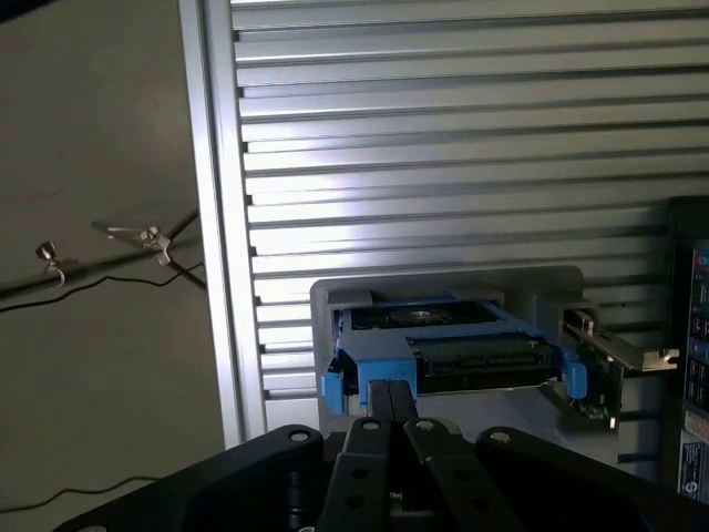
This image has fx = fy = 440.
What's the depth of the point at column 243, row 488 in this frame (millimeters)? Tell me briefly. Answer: Depth: 88 millimeters.
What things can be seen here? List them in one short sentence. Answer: I can see a black gripper, a blue frame holding computer parts, a circuit board with a metal bracket, a ridged silver panel, and thin dark cables.
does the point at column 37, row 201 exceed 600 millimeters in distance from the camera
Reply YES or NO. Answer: YES
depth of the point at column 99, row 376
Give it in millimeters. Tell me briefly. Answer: Close to 1248 millimeters.
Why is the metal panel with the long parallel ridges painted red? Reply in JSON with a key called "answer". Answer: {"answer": "The ridged metal panel isn't red; it is silver-grey."}
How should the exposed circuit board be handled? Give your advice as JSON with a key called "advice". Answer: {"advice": "Hold it by its edges or bracket, avoid touching the components, and guard against static."}
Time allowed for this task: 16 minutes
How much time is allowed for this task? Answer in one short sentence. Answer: The task is allowed 16 minutes.
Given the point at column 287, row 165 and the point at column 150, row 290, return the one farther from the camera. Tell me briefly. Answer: The point at column 150, row 290 is farther.
